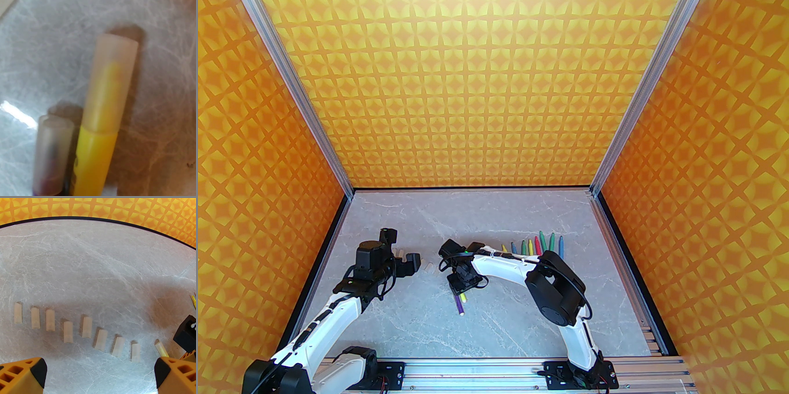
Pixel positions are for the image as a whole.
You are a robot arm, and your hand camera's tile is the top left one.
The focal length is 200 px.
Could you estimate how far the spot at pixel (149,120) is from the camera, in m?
0.082 m.
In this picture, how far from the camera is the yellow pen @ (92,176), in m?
0.075 m.
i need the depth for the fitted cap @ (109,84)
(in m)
0.069 m.
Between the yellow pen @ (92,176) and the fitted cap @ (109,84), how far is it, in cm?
3.8 cm.
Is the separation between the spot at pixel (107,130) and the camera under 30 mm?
No.
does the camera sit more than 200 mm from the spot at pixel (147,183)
No.
